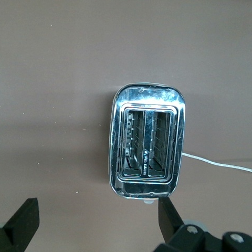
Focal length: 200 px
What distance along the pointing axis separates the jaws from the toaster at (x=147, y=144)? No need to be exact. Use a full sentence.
To be level with the toaster at (x=147, y=144), the gripper must still advance 10 in.
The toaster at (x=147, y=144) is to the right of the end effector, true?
yes
